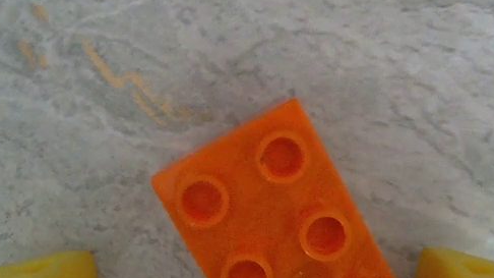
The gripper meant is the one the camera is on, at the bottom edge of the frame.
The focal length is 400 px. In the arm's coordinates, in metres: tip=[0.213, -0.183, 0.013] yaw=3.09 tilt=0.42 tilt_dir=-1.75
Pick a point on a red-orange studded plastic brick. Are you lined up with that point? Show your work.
Red-orange studded plastic brick: at (290, 237)
Going straight down, the gripper lands at: (254, 271)
Gap right in the picture ~ 0.006 m
Gap up in the picture ~ 0.012 m
Picture right, in the arm's axes = (cos(yaw), sin(yaw)) = (cos(3.09), sin(3.09)) = (-0.999, 0.052)
Picture up, in the arm's axes = (-sin(yaw), cos(yaw)) = (-0.052, -0.999)
Move = gap right * picture right + gap up * picture up = 0.006 * (-0.999, 0.052) + 0.012 * (-0.052, -0.999) = (-0.007, -0.012) m
New position = tip + move = (0.213, -0.183) + (-0.007, -0.012) = (0.206, -0.195) m
Length of the move = sqrt((-0.007)**2 + (-0.012)**2) = 0.014 m
Lined up (within 0.02 m)? 0.014 < 0.02, so yes
